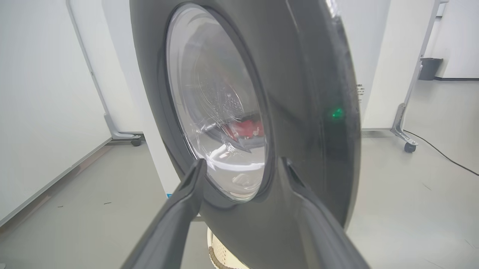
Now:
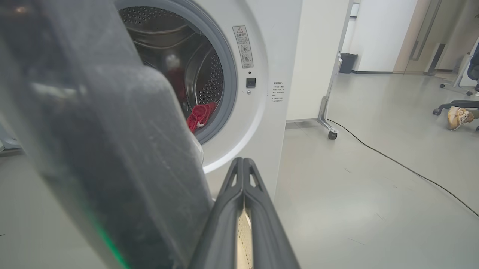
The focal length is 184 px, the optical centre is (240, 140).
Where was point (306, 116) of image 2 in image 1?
[377, 125]
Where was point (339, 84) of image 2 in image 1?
[419, 91]
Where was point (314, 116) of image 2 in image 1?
[388, 125]
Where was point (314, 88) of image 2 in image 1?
[389, 95]
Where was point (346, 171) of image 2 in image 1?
[426, 187]
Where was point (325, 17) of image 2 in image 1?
[405, 19]
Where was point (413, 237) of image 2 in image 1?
out of view
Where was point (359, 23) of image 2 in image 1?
[446, 24]
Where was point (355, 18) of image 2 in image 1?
[441, 18]
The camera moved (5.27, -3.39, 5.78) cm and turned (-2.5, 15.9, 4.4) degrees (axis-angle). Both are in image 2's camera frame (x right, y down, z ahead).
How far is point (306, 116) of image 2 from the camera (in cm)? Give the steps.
Match in image 1: (377, 125)
Lens distortion: small
Without the rotation = (377, 125) rotated by (2.5, -15.9, -4.4) degrees = (309, 112)
Shift in y = 112 - 116 = -4 px, too small to triangulate
Estimated depth: about 118.2 cm
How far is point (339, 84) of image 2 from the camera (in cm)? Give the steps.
Match in image 1: (419, 91)
Lens distortion: too large to triangulate
Estimated depth: about 221.7 cm
